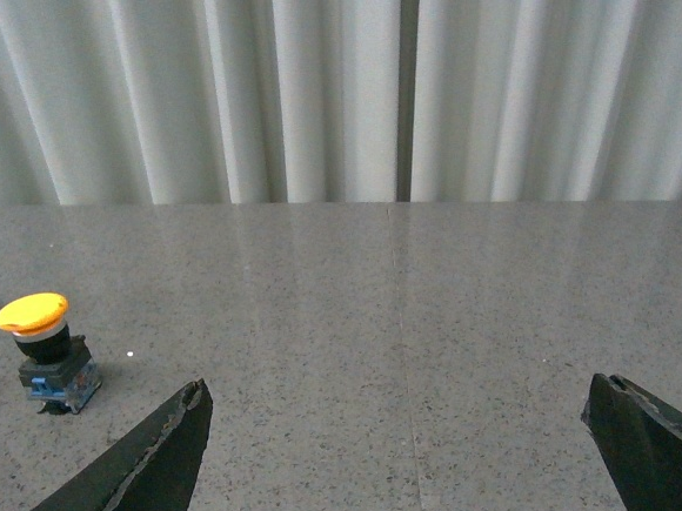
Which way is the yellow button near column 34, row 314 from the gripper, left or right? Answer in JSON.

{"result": "left"}

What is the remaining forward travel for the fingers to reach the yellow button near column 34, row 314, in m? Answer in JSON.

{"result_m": 0.163}

